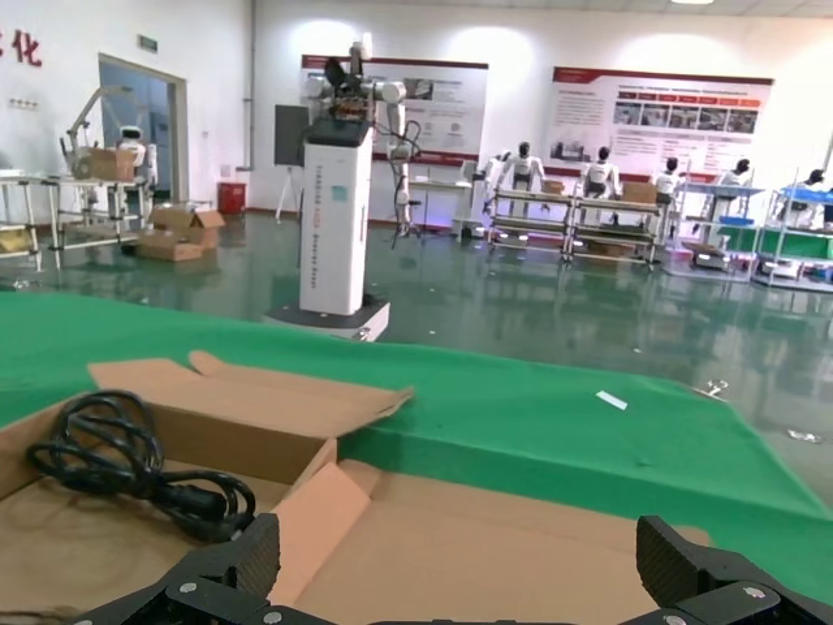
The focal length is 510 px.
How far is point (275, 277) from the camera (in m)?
4.379
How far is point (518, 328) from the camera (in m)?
3.538
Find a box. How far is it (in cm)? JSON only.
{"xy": [634, 192], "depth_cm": 567.5}
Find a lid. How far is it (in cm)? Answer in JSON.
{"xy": [310, 413], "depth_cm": 53.2}
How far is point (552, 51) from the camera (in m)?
6.097
